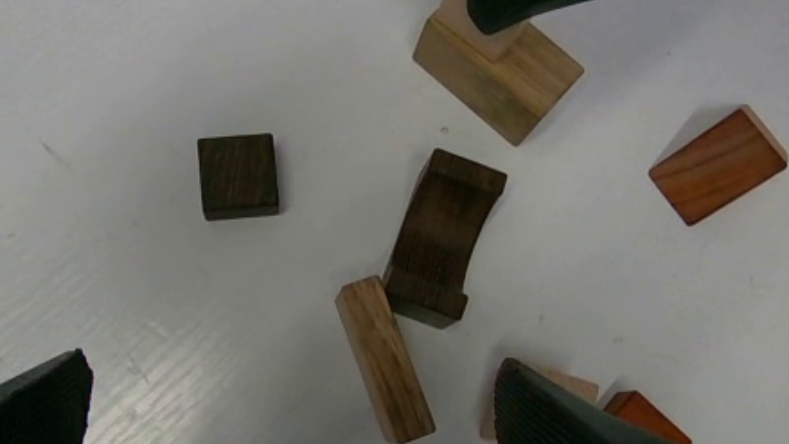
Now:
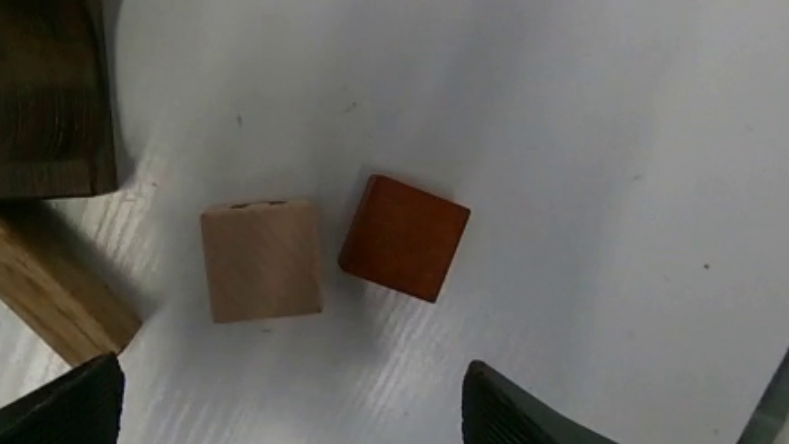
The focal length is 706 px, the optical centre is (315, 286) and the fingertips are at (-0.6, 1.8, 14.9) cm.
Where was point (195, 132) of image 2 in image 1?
[508, 313]
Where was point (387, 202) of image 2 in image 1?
[634, 411]
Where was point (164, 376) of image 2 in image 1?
out of view
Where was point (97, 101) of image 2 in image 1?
[463, 265]
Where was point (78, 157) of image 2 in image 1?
[453, 291]
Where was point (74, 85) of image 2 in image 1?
[452, 249]
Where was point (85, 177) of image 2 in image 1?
[460, 304]
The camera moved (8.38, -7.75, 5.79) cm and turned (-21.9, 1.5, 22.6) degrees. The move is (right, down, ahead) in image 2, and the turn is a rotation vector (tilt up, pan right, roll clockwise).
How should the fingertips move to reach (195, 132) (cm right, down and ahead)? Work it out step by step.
Match in image 1: (508, 313)
Lens distortion: small
Without the rotation = (508, 313) rotated by (21.9, -1.5, -22.6) degrees = (443, -40)
Disparity in x = 443 - 195 = 248 px
Pixels from centre = 443 - 315 = 128 px
Depth = (focal length · move right - pixels from centre · move ahead) / disparity = (706 · 8.38 - 128 · 5.79) / 248 = (5916.28 - 741.12) / 248 = 5175.16 / 248 = 20.9 cm
Right of the camera = (x - centre x) · depth / focal length = (195 - 315) · 20.9 / 706 = -3.6 cm
Down from the camera = (y - centre y) · depth / focal length = (132 - 286) · 20.9 / 706 = -4.6 cm
From the fingertips = (right, down, depth) - fingertips = (-3.6, -4.6, 20.9) - (-0.6, 1.8, 14.9) = (-3.0, -6.4, 6.0) cm
Is that point where the fingertips would close? no
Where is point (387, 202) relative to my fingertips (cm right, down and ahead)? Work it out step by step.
Match in image 1: (634, 411)
Lens distortion: small
Without the rotation = (634, 411) rotated by (21.9, -1.5, -22.6) degrees = (594, 11)
Disparity in x = 594 - 387 = 207 px
Pixels from centre = 594 - 315 = 279 px
Depth = (focal length · move right - pixels from centre · move ahead) / disparity = (706 · 8.38 - 279 · 5.79) / 207 = (5916.28 - 1615.41) / 207 = 4300.87 / 207 = 20.8 cm
Right of the camera = (x - centre x) · depth / focal length = (387 - 315) · 20.8 / 706 = 2.1 cm
Down from the camera = (y - centre y) · depth / focal length = (202 - 286) · 20.8 / 706 = -2.5 cm
From the fingertips = (right, down, depth) - fingertips = (2.1, -2.5, 20.8) - (-0.6, 1.8, 14.9) = (2.7, -4.3, 5.9) cm
Is that point where the fingertips would close? no
